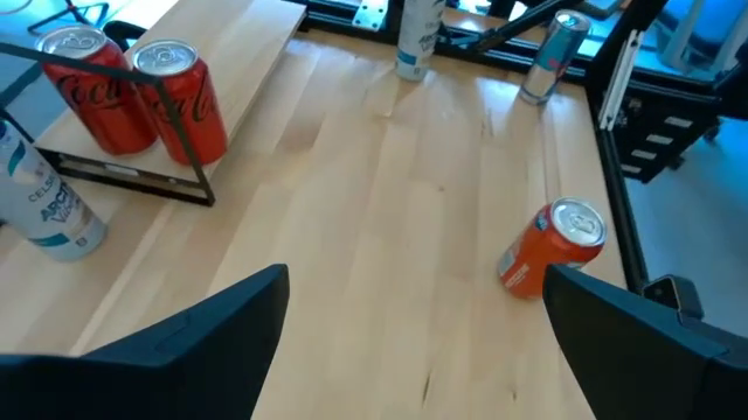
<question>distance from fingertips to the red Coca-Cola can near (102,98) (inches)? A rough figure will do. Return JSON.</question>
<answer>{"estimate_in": 15}</answer>
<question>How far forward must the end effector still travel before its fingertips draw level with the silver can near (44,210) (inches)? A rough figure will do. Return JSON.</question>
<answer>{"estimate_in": 8}</answer>
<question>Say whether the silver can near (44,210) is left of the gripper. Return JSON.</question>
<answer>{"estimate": true}</answer>
